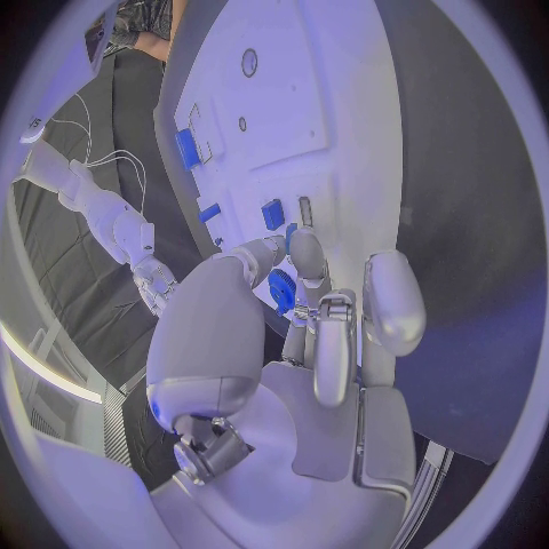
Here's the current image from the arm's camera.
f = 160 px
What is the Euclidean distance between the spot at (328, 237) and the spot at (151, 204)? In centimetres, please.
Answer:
Somewhere around 115.1 cm.
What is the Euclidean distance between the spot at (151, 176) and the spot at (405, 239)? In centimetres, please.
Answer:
Somewhere around 119.8 cm.
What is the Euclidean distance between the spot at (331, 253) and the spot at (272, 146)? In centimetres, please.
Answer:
Somewhere around 9.7 cm.
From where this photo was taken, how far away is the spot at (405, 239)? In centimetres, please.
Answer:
Approximately 9.2 cm.
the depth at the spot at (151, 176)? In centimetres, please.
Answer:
Somewhere near 72.3 cm.
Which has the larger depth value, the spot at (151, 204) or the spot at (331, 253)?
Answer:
It would be the spot at (151, 204).
